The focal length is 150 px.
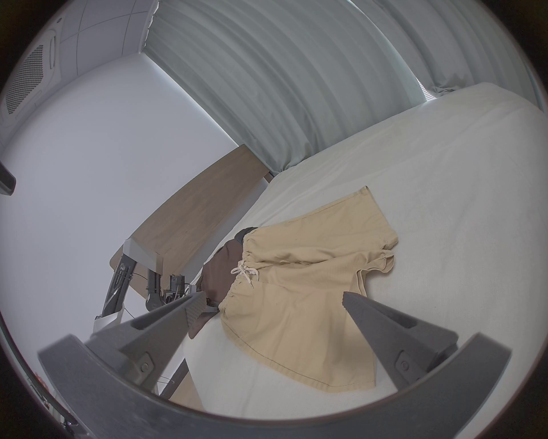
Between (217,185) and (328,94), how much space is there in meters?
1.07

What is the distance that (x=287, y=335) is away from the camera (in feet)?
0.76

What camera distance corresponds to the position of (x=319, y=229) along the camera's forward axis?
394 millimetres

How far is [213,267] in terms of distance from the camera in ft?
1.90

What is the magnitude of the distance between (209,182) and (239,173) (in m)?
0.29

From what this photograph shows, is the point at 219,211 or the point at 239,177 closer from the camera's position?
the point at 219,211

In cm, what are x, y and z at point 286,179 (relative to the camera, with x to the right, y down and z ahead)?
(10.3, -31.3, 112.6)

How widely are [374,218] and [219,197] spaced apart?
108.6 cm

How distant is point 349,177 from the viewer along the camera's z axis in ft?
1.63

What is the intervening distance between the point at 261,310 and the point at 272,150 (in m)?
1.35

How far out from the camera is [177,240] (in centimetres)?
88.5

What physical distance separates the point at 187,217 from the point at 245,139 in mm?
921

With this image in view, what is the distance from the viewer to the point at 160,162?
0.95m

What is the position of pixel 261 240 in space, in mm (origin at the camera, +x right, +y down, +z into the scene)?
(-40, 74, 519)

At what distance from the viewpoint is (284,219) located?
2.015 feet

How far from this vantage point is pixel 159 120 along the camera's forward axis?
96.3 centimetres

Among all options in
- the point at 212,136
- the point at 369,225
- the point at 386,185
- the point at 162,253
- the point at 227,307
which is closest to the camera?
the point at 369,225

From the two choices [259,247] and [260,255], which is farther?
[259,247]

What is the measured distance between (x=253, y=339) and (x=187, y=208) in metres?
0.98

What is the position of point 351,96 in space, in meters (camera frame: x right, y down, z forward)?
(0.520, -0.811, 0.730)

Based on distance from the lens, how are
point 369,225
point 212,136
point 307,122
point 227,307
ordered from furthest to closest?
1. point 212,136
2. point 307,122
3. point 227,307
4. point 369,225

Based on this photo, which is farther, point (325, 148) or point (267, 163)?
point (267, 163)

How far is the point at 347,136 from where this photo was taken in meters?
0.96
